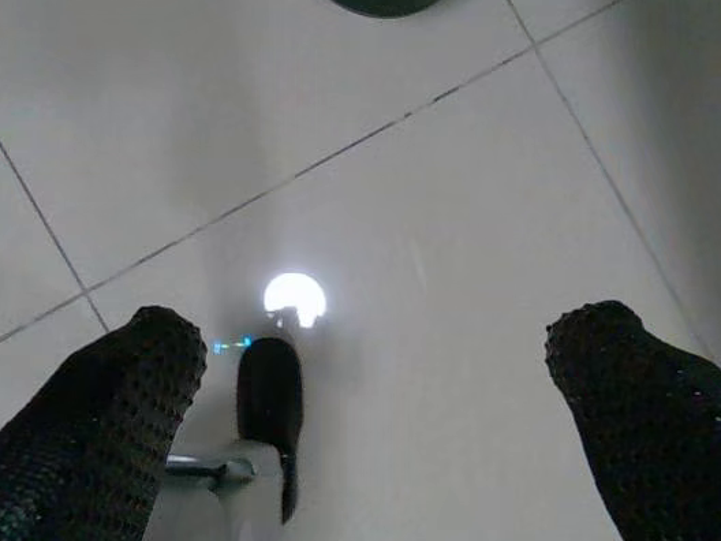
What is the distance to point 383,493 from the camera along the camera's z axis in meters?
0.569

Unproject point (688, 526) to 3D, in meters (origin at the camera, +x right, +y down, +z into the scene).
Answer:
(0.038, 0.030, 0.065)

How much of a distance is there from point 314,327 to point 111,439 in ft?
1.677

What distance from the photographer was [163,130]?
22.23 inches

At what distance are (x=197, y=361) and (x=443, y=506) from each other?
54.1cm

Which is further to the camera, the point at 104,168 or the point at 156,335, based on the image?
the point at 104,168

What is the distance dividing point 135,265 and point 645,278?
0.544 meters

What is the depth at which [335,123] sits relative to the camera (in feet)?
1.933

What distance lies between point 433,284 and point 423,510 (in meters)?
0.236

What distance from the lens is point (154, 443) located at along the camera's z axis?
0.080 m

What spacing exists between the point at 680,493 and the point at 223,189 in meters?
0.545

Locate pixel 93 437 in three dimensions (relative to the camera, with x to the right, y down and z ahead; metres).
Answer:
(-0.032, 0.020, 0.063)

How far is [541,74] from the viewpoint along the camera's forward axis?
2.021ft

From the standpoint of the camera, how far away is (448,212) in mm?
596

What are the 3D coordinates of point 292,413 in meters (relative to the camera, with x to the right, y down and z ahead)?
(-0.067, 0.139, 0.533)

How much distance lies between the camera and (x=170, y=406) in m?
0.086

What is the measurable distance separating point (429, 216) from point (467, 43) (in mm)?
196

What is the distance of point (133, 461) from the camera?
7.2cm

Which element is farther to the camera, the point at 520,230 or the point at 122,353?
the point at 520,230

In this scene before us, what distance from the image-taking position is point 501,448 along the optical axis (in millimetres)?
583
